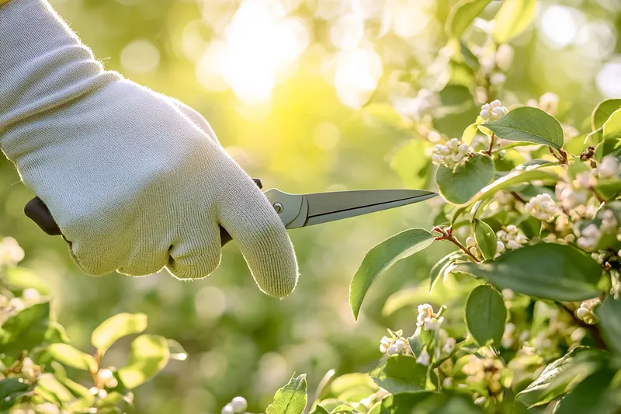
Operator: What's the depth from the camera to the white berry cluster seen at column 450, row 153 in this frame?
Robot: 38.8 cm.
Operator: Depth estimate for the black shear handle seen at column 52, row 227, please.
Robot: 45.7 cm.
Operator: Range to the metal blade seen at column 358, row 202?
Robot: 45.3 cm.
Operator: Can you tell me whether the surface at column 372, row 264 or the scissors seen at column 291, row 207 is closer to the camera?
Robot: The surface at column 372, row 264.
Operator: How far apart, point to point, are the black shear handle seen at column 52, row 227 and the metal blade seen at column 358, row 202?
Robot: 15.5 cm.
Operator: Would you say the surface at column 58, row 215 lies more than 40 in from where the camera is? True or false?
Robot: False.
